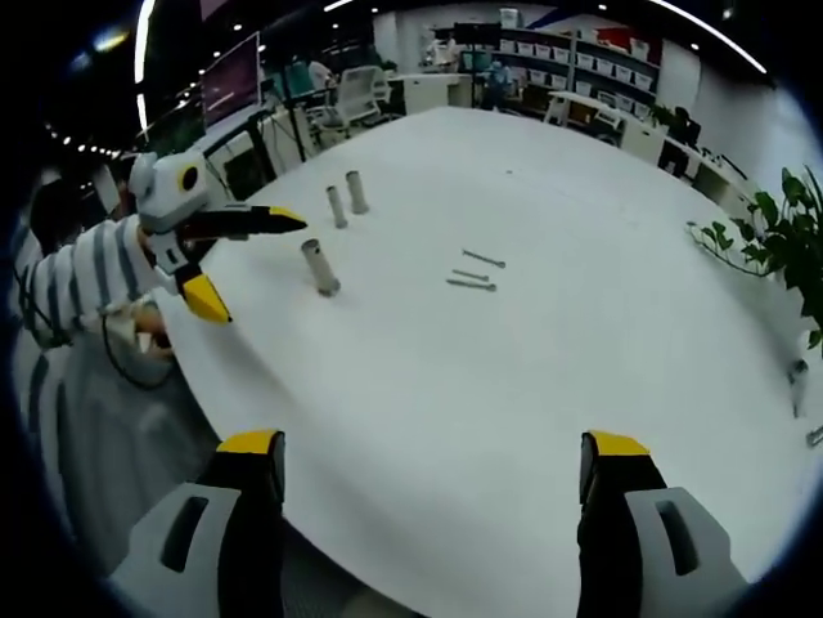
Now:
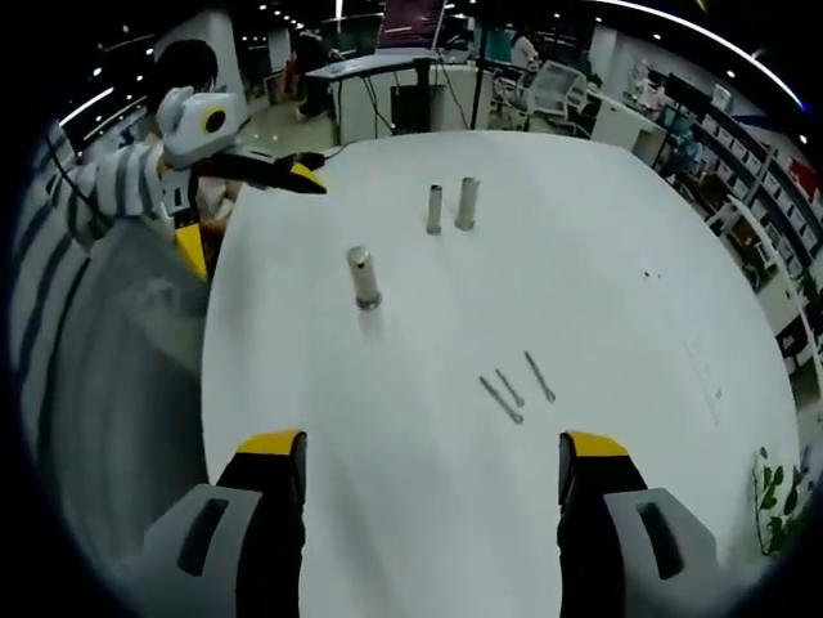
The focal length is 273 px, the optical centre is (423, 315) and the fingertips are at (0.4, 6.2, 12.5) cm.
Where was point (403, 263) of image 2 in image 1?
[335, 254]
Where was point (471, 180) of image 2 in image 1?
[354, 172]
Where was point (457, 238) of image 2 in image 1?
[363, 221]
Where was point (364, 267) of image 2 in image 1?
[319, 252]
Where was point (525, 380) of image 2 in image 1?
[477, 266]
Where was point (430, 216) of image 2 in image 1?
[335, 214]
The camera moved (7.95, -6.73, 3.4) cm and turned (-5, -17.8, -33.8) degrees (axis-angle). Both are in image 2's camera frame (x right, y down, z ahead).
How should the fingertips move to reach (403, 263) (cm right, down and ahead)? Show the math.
Same point in image 1: (335, 254)
Lens distortion: small
With the camera's turn undone = (335, 254) rotated by (5, 17.8, 33.8) degrees = (472, 217)
Parallax in x = 472 − 403 = 69 px
Pixels from centre = 472 − 423 = 49 px
Depth = (focal length × move right − pixels from centre × move ahead) / parallax = (273 × 7.95 − 49 × 3.4) / 69 = (2170.35 − 166.6) / 69 = 2003.75 / 69 = 29.0 cm
Right of the camera = (x − centre x) × depth / focal length = (403 − 423) × 29.0 / 273 = -2.1 cm
Down from the camera = (y − centre y) × depth / focal length = (263 − 315) × 29.0 / 273 = -5.5 cm
From the fingertips = (right, down, depth) − fingertips = (-2.1, -5.5, 29.0) − (0.4, 6.2, 12.5) = (-2.5, -11.7, 16.5) cm
Between the fingers? no
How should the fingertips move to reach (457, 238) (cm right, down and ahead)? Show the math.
Same point in image 1: (363, 221)
Lens distortion: small
With the camera's turn undone = (363, 221) rotated by (5, 17.8, 33.8) degrees = (516, 200)
Parallax in x = 516 − 457 = 59 px
Pixels from centre = 516 − 423 = 93 px
Depth = (focal length × move right − pixels from centre × move ahead) / parallax = (273 × 7.95 − 93 × 3.4) / 59 = (2170.35 − 316.2) / 59 = 1854.15 / 59 = 31.4 cm
Right of the camera ≈ 4.0 cm
Down from the camera ≈ -9.1 cm
From the fingertips = (right, down, depth) − fingertips = (4.0, -9.1, 31.4) − (0.4, 6.2, 12.5) = (3.6, -15.3, 18.9) cm
Between the fingers? no
